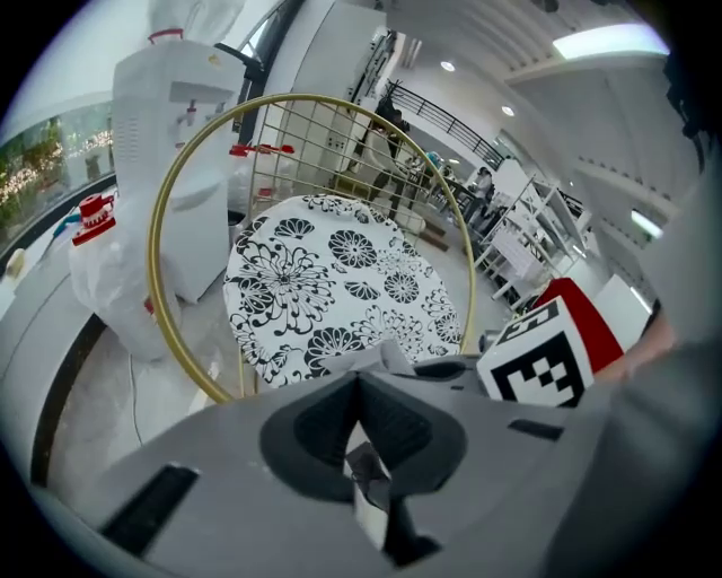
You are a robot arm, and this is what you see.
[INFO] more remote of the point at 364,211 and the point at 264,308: point at 364,211
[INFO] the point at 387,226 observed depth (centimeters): 51.5
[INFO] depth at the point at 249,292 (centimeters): 25.1
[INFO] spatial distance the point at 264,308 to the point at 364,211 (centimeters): 37.9
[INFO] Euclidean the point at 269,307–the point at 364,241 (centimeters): 31.8
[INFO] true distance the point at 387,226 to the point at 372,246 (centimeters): 9.6
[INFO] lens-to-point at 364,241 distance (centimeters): 47.6
